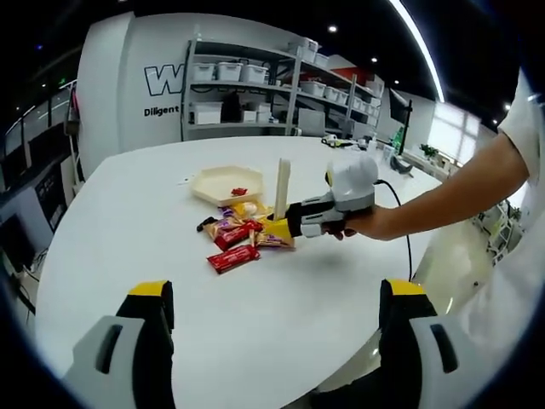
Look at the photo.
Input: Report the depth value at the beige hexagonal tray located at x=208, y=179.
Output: About 0.527 m.
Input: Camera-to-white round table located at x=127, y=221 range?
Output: Close to 0.319 m.
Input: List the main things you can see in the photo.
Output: There is a white table, a pale tray, a pile of wrapped snacks, a hand holding a gripper device, and metal shelves with bins.
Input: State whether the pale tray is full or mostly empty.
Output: The tray is mostly empty, with just a small red item in it.
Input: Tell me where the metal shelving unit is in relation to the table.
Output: The metal shelving unit is behind the table, against the wall.
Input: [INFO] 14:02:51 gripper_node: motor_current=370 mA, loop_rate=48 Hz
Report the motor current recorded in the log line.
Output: The motor current recorded is 370 mA.
